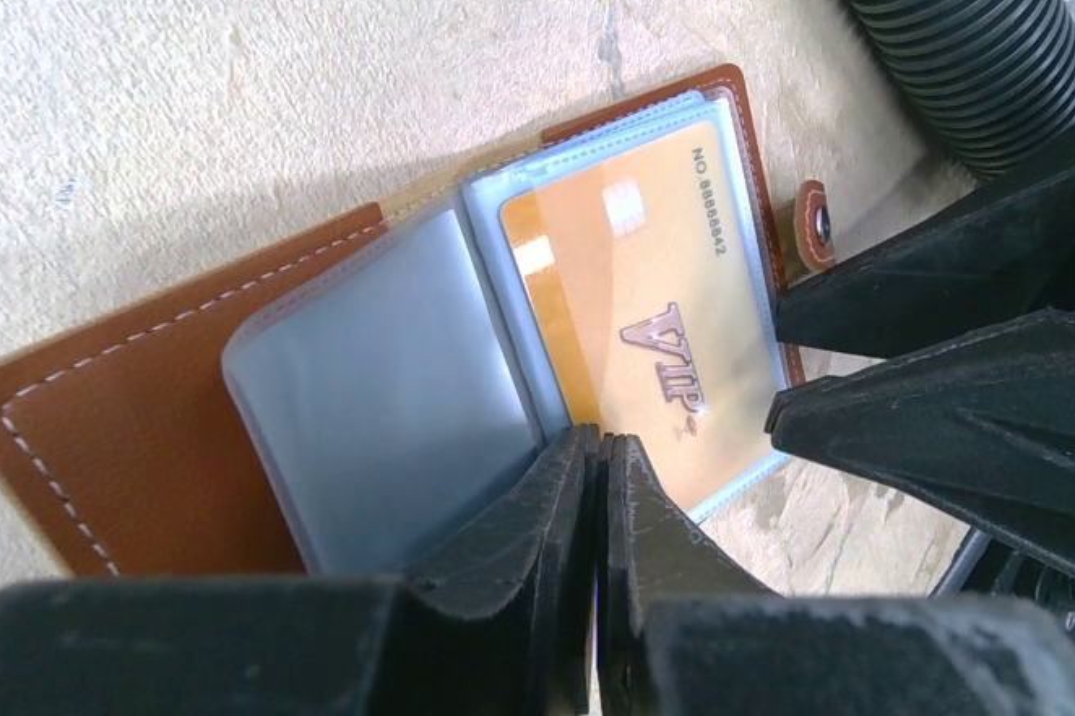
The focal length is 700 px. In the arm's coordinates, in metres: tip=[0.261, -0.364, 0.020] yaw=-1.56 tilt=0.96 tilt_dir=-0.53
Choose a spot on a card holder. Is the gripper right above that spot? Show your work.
Card holder: pixel (98, 419)
Spot straight below the gripper: (574, 438)
Error right in the picture: about -0.085 m
Error up in the picture: about 0.015 m
Picture right, in the arm's axes = (cos(yaw), sin(yaw)) = (cos(-1.56), sin(-1.56)) = (0.011, -1.000)
Picture up, in the arm's axes = (-sin(yaw), cos(yaw)) = (1.000, 0.011)
Move = error right * picture right + error up * picture up = -0.085 * (0.011, -1.000) + 0.015 * (1.000, 0.011) = (0.014, 0.085) m
New position = tip + move = (0.261, -0.364) + (0.014, 0.085) = (0.275, -0.279) m
Distance to move = sqrt(0.014^2 + 0.085^2) = 0.086 m
Lined up (within 0.02 m)? 0.086 >= 0.02, so no
